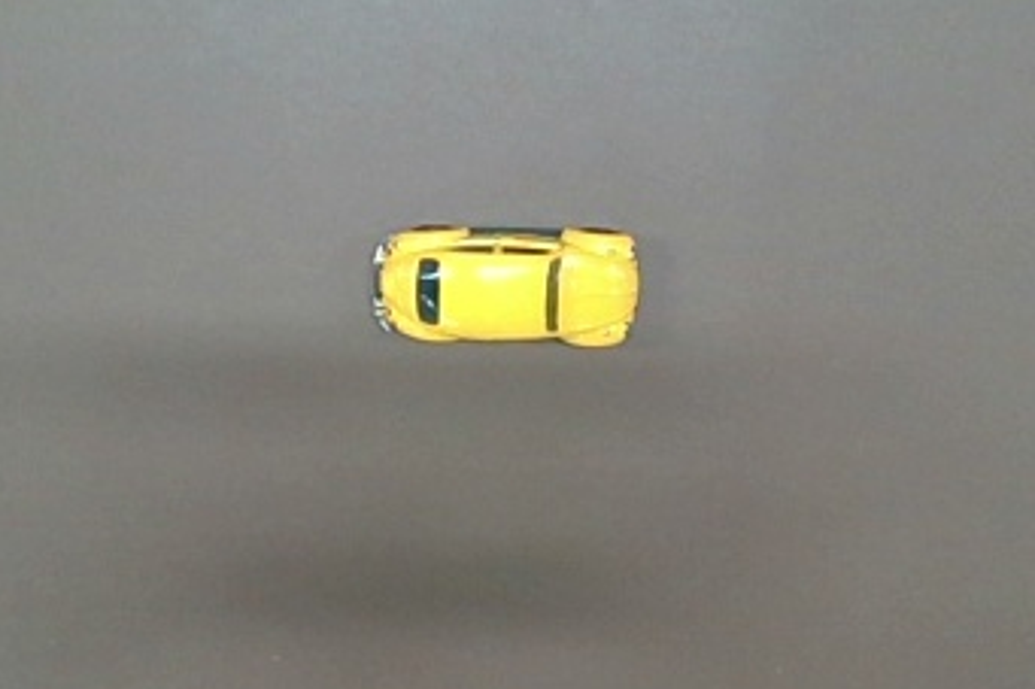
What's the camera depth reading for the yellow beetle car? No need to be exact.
~467 mm.

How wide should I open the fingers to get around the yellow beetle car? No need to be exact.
~45 mm.

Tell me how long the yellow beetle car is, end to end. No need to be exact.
~107 mm.

